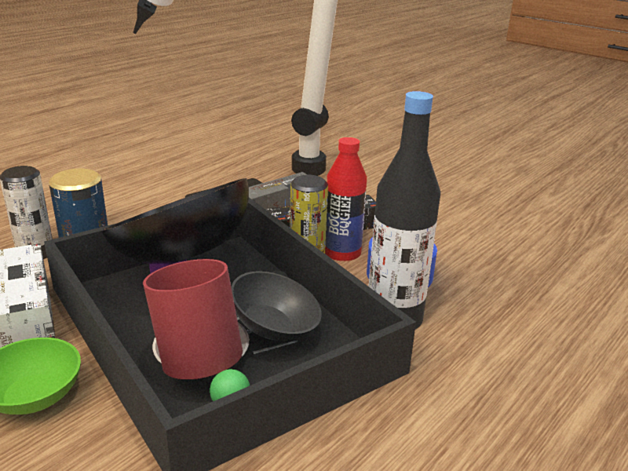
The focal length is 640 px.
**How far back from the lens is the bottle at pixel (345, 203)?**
36.8 inches

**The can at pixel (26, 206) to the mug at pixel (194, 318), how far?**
15.4 inches

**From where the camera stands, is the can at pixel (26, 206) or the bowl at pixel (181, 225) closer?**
the bowl

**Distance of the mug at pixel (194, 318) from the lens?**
26.2 inches

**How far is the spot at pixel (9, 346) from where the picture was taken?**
28.6 inches

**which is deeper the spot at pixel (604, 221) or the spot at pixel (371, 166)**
the spot at pixel (371, 166)

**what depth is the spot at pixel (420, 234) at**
30.0 inches

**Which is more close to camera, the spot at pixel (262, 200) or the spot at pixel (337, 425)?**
the spot at pixel (337, 425)

